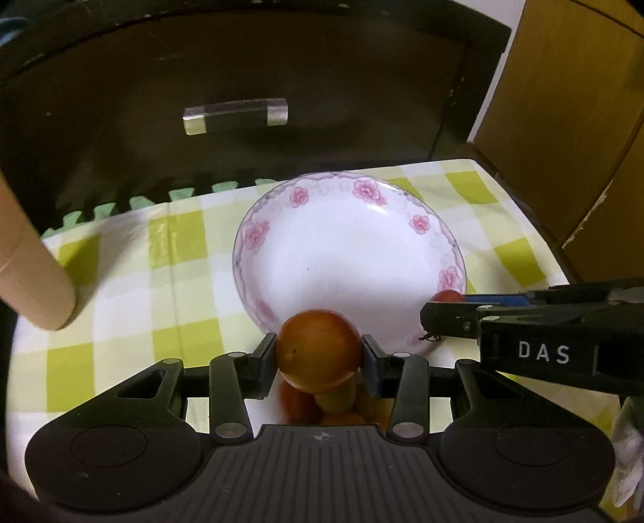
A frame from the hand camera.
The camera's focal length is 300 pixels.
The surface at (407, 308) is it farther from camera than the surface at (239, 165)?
No.
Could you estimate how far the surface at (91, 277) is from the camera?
It's about 8.6 inches away.
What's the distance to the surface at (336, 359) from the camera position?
The depth is 4.9 inches.
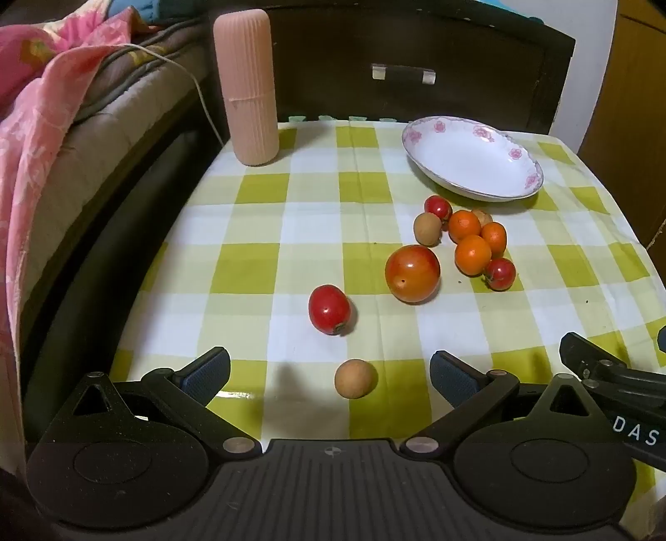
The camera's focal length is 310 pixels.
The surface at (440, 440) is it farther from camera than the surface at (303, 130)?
No.
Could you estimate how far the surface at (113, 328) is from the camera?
It's about 8.4 inches away.
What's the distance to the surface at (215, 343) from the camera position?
The depth is 8.7 inches.
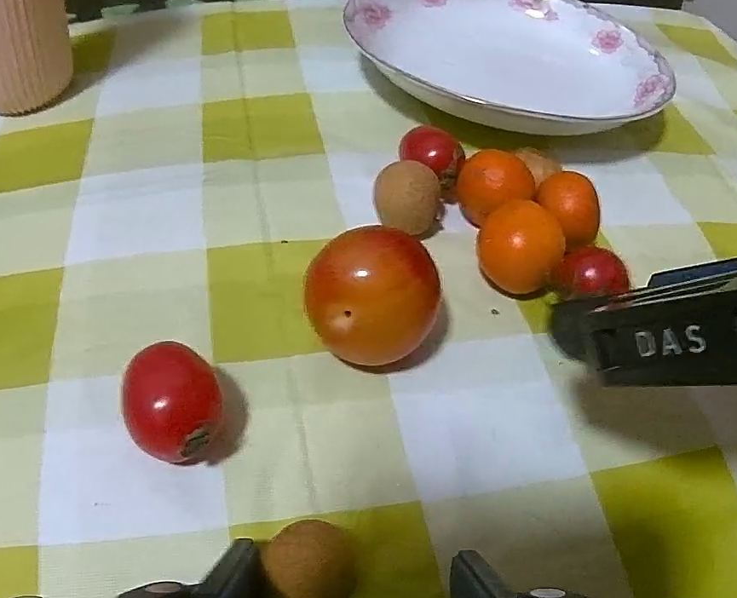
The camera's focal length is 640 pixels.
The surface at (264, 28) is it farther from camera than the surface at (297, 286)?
Yes.
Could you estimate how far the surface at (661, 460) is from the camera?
It's about 7.7 inches away.
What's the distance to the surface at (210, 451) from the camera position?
The depth is 7.2 inches.
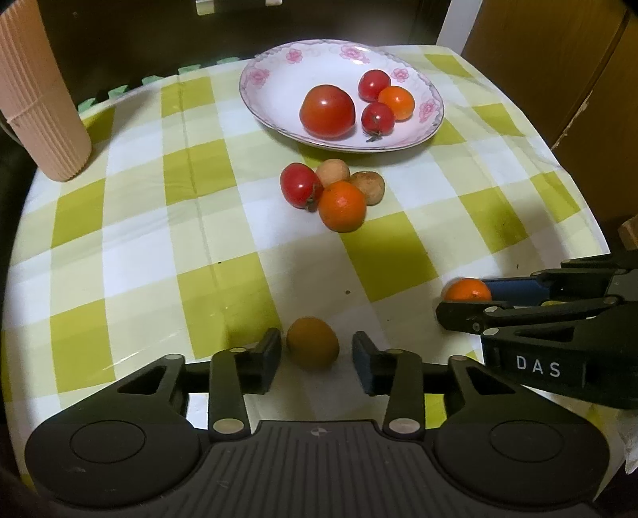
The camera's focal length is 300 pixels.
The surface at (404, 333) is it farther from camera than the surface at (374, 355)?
Yes.
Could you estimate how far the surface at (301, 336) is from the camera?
It's about 6.2 inches away.
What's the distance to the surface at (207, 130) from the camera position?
The depth is 9.2 inches.
